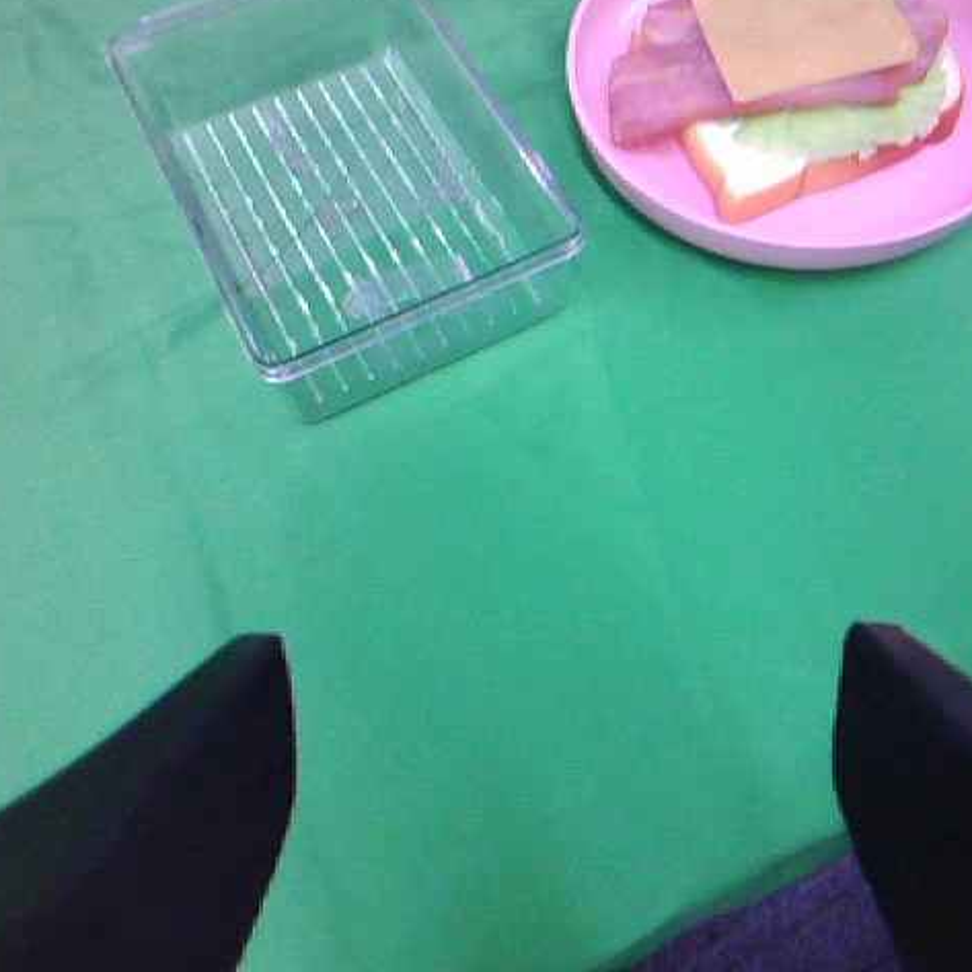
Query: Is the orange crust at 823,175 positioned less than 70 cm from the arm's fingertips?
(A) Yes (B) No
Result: A
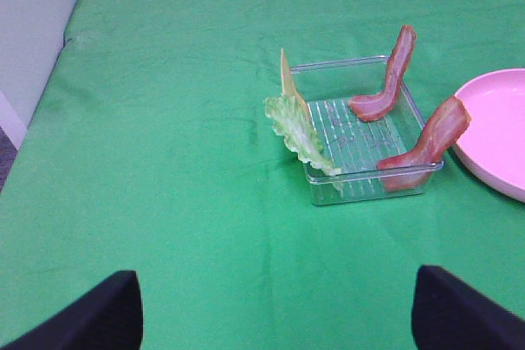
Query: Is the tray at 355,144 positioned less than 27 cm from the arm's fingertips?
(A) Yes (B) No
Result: B
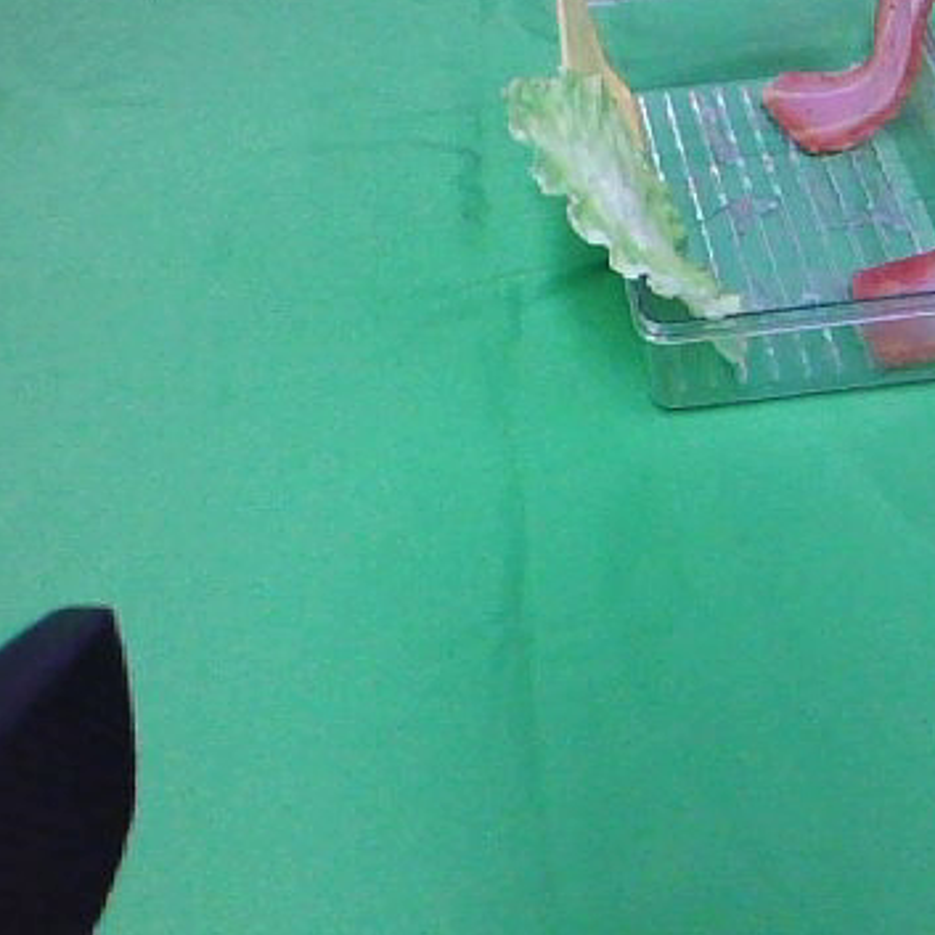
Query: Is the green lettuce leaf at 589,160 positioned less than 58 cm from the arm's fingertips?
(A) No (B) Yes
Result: B
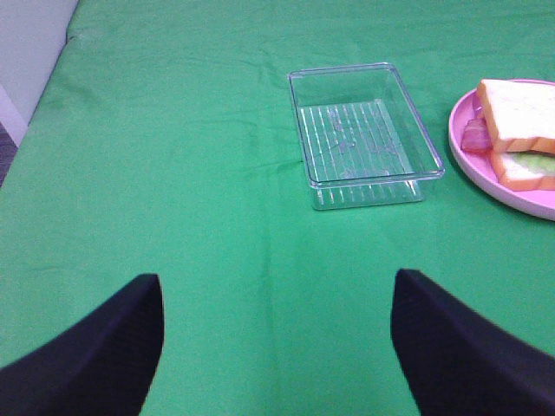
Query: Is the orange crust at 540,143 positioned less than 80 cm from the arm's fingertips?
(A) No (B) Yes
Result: B
